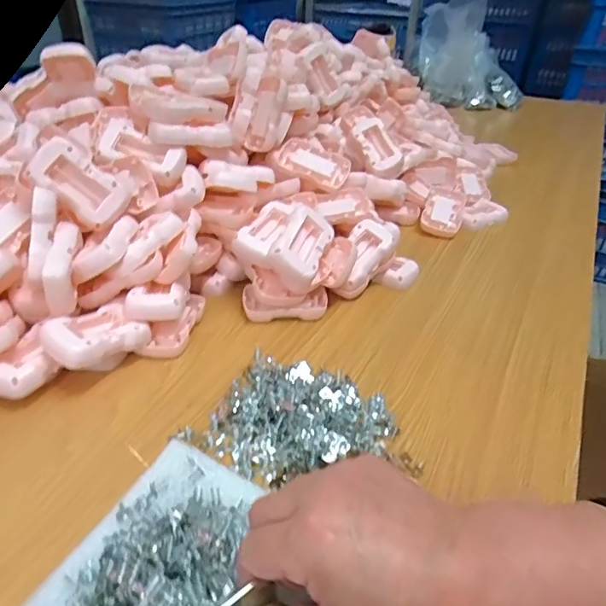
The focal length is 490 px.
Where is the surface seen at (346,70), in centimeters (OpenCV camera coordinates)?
(7.1, -38.5, 81.0)

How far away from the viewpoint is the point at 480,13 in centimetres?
118.5

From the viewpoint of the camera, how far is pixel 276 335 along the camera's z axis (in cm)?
50.9

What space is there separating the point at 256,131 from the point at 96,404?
0.397m

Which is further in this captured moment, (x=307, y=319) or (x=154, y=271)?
(x=307, y=319)

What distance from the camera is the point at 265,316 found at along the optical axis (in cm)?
51.7

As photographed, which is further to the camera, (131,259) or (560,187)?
(560,187)

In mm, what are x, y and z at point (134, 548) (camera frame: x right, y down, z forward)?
(-96, 140, 279)

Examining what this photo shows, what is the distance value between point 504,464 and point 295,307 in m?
0.245

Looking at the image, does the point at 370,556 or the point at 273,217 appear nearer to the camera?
the point at 370,556

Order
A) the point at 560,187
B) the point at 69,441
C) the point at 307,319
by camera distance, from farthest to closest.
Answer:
1. the point at 560,187
2. the point at 307,319
3. the point at 69,441

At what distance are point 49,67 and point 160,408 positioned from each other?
43.2 centimetres

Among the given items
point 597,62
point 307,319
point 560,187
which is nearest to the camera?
point 307,319

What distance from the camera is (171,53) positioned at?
0.729m

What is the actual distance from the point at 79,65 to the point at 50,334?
1.135 feet

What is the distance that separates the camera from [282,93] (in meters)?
0.600

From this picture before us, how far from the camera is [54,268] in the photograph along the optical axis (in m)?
0.412

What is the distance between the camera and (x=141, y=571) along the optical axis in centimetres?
26.6

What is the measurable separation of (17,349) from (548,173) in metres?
0.955

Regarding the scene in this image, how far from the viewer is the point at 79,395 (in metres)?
0.423

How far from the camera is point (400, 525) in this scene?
0.772ft

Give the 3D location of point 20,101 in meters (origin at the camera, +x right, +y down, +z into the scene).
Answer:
(-0.345, -0.246, 0.596)

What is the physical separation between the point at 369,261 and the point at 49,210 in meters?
0.321
